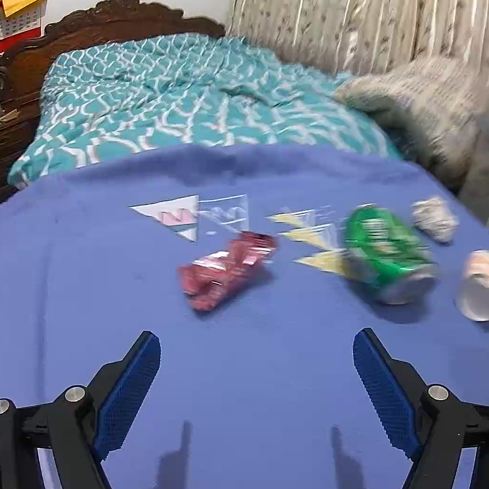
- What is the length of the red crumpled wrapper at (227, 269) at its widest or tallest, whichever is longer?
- 8.7 centimetres
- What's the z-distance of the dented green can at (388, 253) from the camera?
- 23.2 centimetres
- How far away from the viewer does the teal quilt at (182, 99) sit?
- 79.9 centimetres
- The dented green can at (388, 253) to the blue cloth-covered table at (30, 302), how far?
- 31.8 centimetres
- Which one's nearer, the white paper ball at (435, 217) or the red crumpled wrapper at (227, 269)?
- the red crumpled wrapper
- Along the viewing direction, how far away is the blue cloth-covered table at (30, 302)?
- 19.7 centimetres
